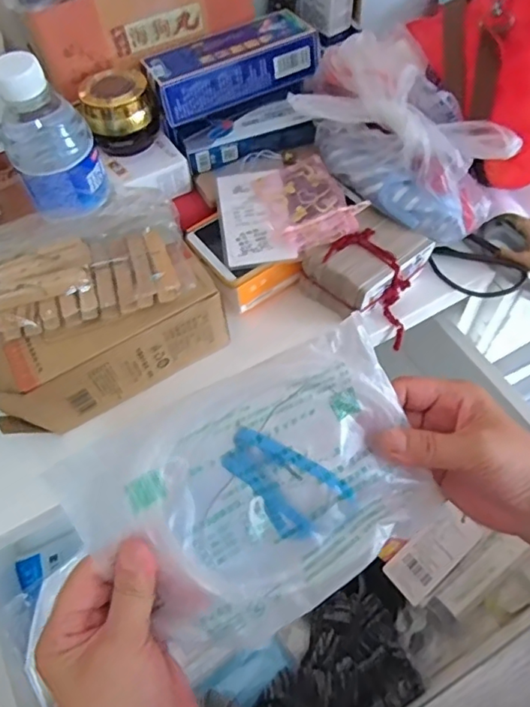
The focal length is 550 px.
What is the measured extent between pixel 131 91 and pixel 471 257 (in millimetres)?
348

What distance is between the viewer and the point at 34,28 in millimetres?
544

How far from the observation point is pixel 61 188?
0.40 metres

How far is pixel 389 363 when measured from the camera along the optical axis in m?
0.66

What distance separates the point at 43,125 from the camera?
38.3 cm

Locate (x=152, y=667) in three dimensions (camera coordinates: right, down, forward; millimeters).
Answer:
(-55, 154, 267)

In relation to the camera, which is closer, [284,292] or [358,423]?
[358,423]

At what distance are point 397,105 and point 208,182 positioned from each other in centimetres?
17.9

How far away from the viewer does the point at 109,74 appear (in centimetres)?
47.2

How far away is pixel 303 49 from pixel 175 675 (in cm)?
50.4

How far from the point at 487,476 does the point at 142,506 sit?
7.67 inches

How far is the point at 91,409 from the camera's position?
44.6cm

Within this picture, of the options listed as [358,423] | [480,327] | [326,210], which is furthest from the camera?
[480,327]

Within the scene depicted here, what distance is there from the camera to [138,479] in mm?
294

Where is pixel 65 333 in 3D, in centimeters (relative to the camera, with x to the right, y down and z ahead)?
(-15.1, -1.5, 41.4)

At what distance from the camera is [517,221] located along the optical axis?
0.52 m

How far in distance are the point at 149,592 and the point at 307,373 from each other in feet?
0.48

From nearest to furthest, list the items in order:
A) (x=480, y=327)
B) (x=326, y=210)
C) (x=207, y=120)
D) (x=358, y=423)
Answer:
1. (x=358, y=423)
2. (x=326, y=210)
3. (x=207, y=120)
4. (x=480, y=327)

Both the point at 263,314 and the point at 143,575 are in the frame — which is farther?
the point at 263,314

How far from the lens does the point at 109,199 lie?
16.41 inches

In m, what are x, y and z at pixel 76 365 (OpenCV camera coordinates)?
(-0.139, 0.009, 0.401)

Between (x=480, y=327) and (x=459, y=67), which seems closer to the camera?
(x=459, y=67)

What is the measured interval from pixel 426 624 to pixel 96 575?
1.091ft
